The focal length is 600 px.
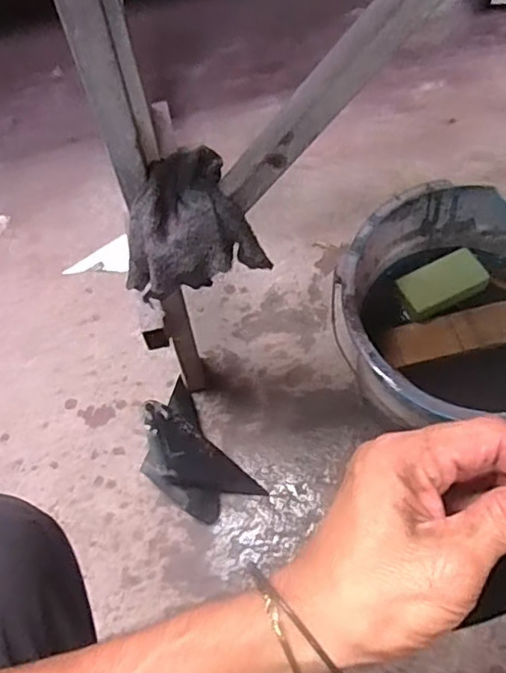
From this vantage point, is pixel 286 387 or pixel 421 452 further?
pixel 286 387

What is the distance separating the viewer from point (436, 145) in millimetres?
985

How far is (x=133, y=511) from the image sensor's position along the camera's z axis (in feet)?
2.453

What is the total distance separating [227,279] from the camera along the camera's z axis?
886 mm

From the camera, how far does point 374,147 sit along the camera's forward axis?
98.0 centimetres

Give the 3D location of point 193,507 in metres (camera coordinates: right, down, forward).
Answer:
(-0.073, 0.208, 0.730)

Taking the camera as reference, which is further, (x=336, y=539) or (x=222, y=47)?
(x=222, y=47)

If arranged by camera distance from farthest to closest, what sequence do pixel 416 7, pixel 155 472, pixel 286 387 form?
pixel 286 387
pixel 155 472
pixel 416 7

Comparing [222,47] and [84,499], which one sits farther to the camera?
[222,47]

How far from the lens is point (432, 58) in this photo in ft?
3.506

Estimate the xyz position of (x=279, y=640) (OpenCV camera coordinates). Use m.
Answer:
(0.011, 0.127, 0.251)

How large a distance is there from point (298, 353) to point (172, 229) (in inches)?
15.39

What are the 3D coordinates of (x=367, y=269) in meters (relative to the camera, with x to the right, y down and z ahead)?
(0.127, -0.075, 0.666)

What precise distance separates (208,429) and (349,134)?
0.544 metres

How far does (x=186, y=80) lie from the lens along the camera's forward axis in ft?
3.594

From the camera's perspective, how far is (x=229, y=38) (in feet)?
3.818

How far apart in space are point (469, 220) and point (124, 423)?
50.3cm

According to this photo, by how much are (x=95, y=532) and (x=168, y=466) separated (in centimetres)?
12.9

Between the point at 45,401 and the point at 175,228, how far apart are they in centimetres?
45.1

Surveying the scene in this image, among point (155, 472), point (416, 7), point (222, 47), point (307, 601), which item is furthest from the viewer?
point (222, 47)

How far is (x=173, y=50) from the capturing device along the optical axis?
44.05 inches

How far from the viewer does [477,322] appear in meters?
0.684

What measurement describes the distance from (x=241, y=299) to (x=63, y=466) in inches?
13.19
